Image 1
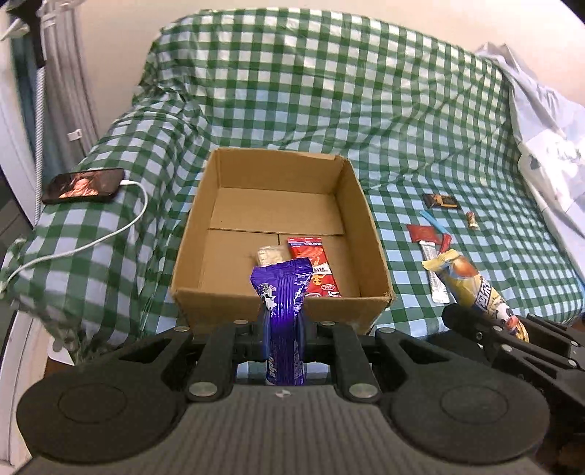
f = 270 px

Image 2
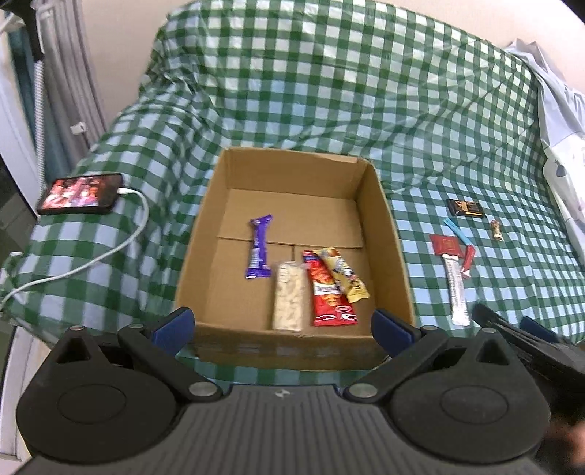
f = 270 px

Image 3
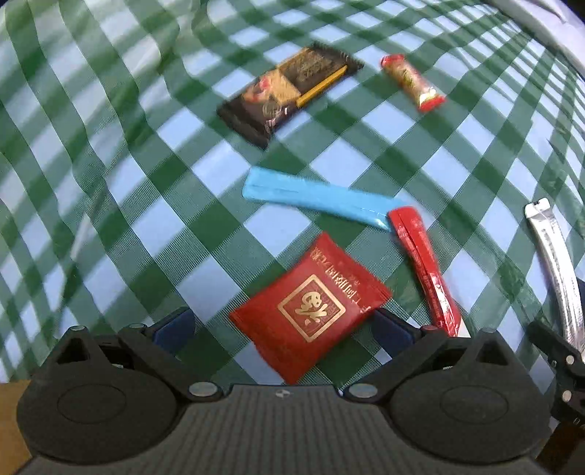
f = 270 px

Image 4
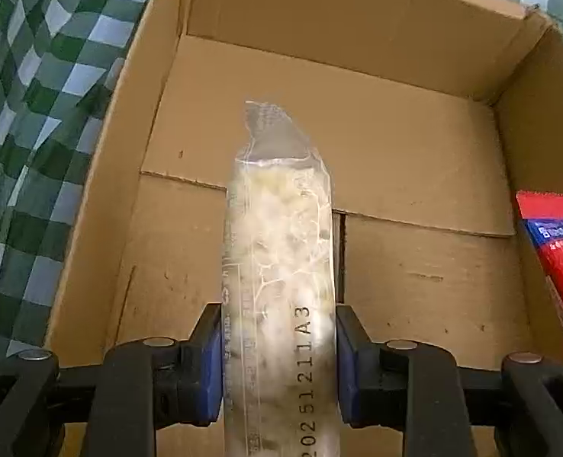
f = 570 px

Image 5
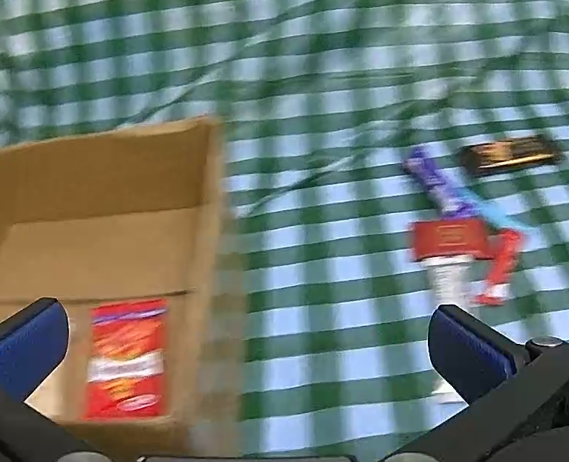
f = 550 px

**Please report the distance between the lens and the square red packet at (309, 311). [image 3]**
The distance from the camera to the square red packet at (309, 311) is 109 millimetres.

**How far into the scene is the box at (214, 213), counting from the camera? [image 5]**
The box at (214, 213) appears at a camera distance of 423 millimetres.

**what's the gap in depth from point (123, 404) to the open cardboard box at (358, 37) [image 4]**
The front-to-back separation from point (123, 404) back to the open cardboard box at (358, 37) is 326 millimetres.

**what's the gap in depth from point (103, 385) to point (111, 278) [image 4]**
From the viewpoint, point (111, 278) is farther than point (103, 385) by approximately 209 millimetres.

